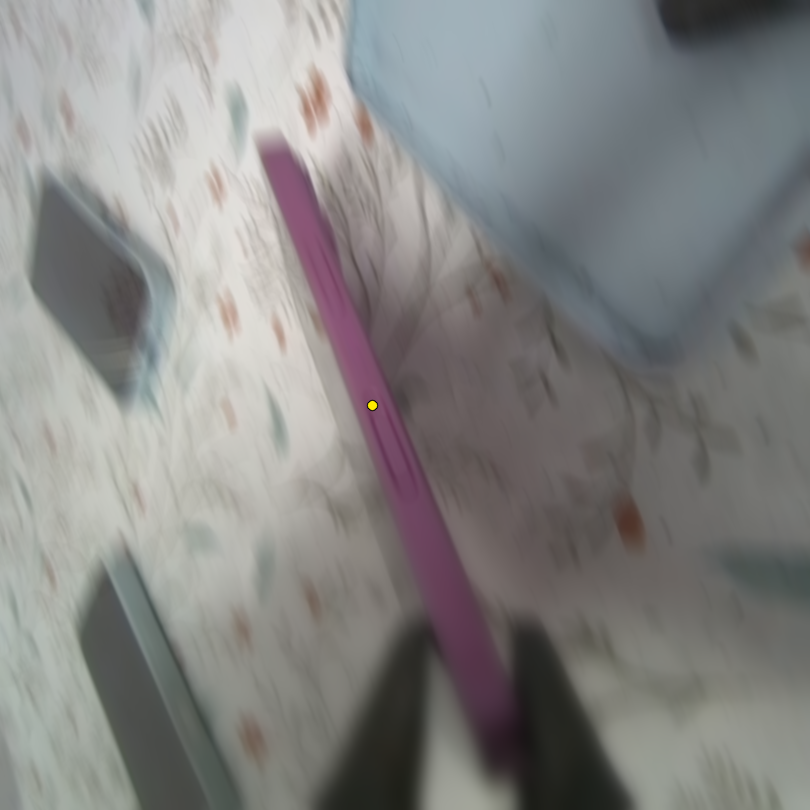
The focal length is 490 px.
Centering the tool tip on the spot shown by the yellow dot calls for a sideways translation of 18 mm left.
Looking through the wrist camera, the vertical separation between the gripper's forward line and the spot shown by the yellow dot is 39 mm up.
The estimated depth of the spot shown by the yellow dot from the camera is 95 mm.
